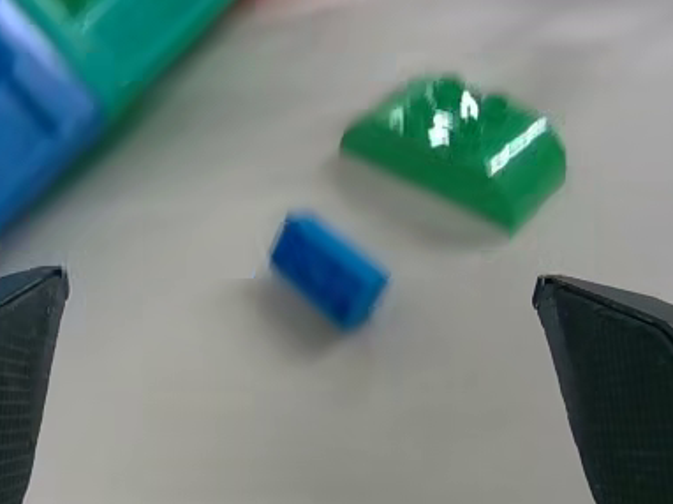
Operator: From the camera, how far is the blue block (metres)?
Robot: 0.174
Operator: Planning a pinch grasp on the blue block: how wide is it (metres)?
Robot: 0.018
Operator: Report the longest visible dimension of the blue block. Answer in metres.
Robot: 0.032
